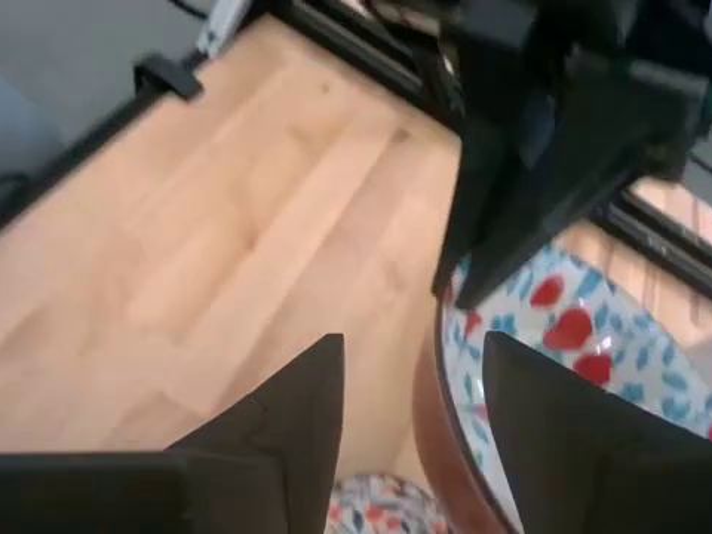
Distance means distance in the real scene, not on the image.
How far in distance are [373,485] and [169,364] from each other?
0.17 meters

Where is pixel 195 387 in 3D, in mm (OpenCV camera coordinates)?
(-114, 86, 342)

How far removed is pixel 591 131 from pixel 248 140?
1.270 feet

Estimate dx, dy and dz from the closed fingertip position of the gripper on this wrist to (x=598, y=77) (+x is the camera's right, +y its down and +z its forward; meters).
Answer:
(0.048, -0.068, 0.011)

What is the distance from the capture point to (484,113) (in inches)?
5.66

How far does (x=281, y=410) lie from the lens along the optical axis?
67 mm

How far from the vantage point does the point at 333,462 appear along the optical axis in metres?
0.09

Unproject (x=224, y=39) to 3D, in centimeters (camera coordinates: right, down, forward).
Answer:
(-13.6, -23.7, 50.2)

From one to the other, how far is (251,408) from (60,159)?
40.6 centimetres

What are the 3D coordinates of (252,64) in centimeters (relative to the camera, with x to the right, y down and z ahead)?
(-10.9, -21.6, 51.4)

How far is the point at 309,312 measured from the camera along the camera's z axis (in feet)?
1.31

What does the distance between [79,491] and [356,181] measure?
461mm

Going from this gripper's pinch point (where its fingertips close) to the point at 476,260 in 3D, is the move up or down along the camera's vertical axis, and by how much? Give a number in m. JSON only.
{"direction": "up", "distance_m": 0.021}

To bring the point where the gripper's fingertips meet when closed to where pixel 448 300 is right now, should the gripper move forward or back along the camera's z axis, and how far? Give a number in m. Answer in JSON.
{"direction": "forward", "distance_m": 0.041}

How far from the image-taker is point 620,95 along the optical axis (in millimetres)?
117

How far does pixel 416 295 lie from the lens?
442 millimetres

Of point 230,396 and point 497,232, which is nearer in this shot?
point 497,232

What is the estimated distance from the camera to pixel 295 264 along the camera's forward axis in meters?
0.42

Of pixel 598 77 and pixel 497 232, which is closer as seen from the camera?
pixel 598 77

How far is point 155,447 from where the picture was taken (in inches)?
12.47

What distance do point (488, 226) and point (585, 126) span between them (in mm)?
40

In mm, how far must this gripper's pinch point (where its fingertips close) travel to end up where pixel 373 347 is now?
298

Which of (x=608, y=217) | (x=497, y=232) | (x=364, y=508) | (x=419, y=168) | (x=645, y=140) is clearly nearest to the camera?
(x=645, y=140)

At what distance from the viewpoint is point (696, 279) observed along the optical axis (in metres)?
0.57

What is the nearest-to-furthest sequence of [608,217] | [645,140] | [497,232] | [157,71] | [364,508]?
[645,140]
[497,232]
[364,508]
[157,71]
[608,217]

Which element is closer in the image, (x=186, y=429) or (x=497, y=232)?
(x=497, y=232)

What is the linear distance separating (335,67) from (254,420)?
0.55 metres
